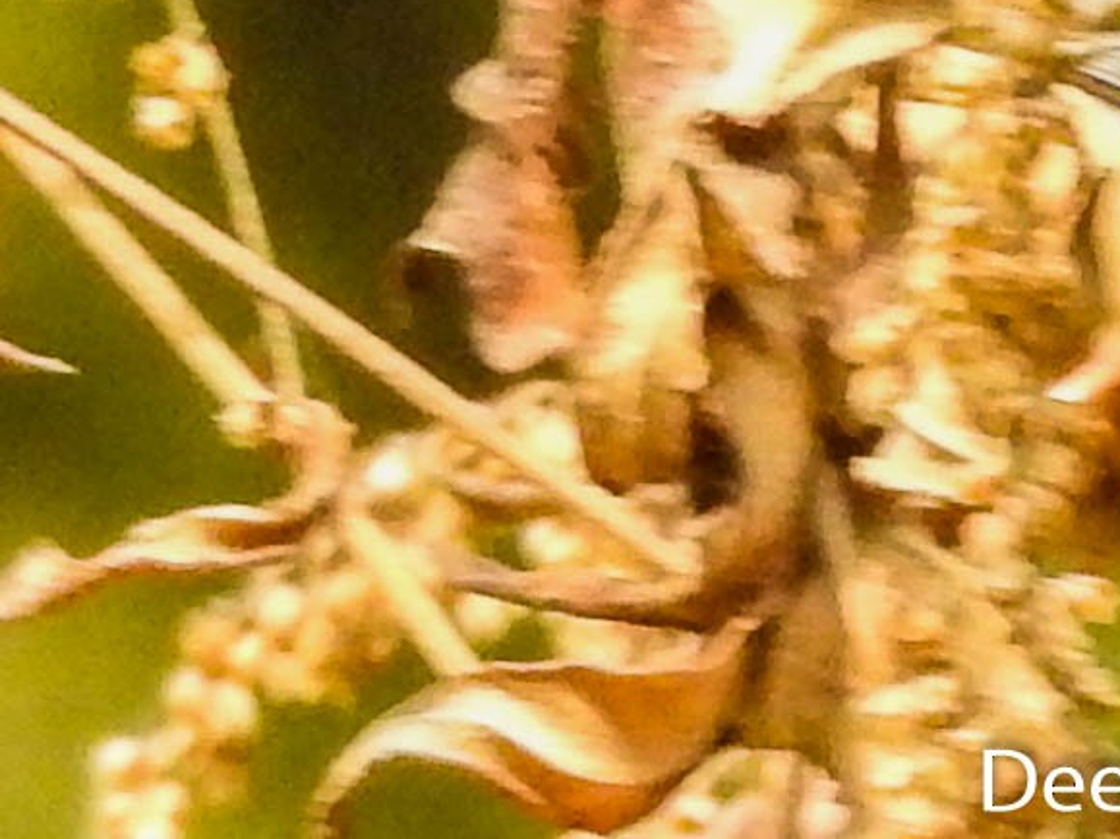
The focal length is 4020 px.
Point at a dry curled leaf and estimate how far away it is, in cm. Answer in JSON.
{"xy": [556, 735], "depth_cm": 24.8}
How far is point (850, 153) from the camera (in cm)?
25.3
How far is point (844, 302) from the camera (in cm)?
25.0
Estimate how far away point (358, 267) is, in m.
0.331
